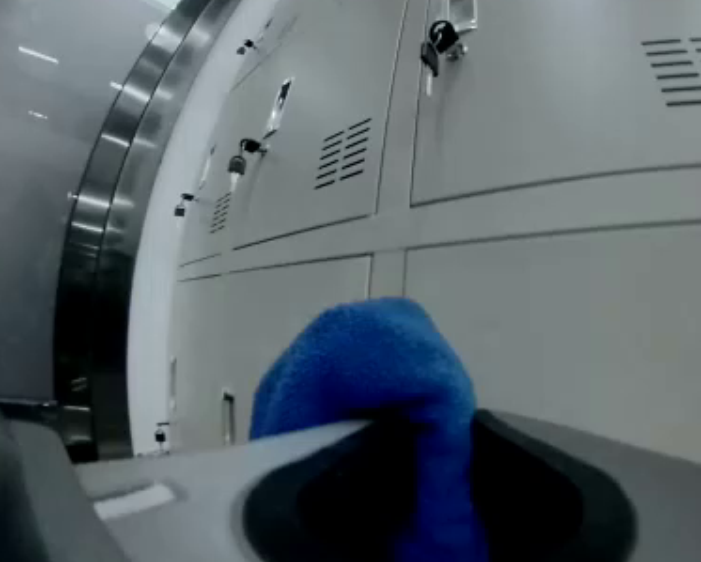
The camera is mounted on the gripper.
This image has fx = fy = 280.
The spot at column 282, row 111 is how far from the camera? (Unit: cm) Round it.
about 39 cm
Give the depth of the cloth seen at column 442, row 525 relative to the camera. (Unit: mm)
about 86 mm
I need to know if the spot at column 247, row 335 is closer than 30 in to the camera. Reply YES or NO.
YES
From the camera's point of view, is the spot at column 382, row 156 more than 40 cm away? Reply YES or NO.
NO
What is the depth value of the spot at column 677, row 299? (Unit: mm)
about 72 mm
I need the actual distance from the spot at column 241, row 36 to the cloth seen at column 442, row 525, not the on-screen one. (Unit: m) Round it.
about 1.10 m
